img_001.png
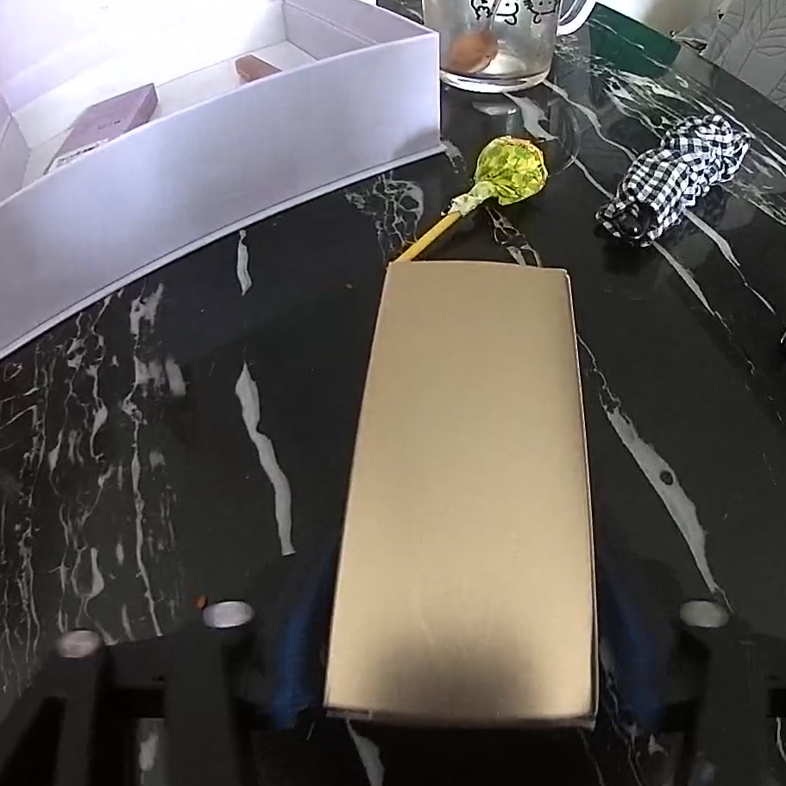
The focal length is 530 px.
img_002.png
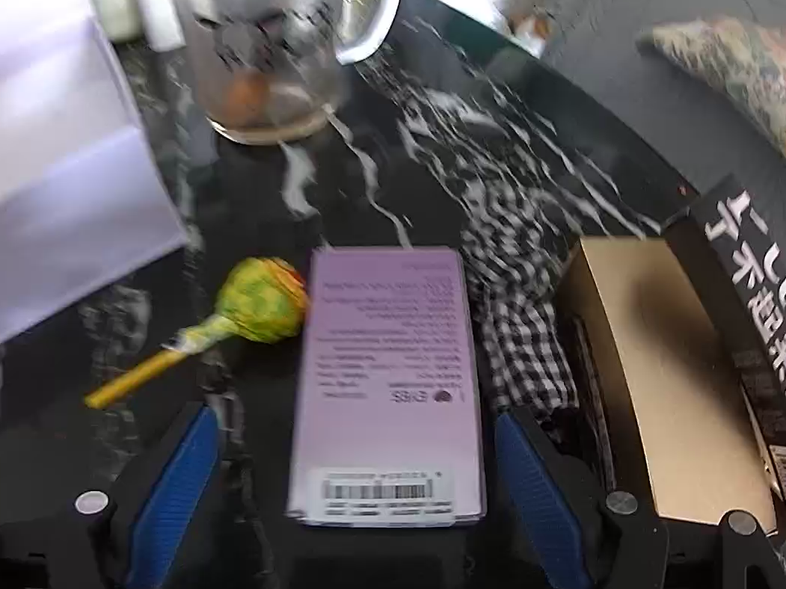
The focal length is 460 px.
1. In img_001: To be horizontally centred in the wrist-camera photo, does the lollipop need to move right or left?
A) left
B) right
A) left
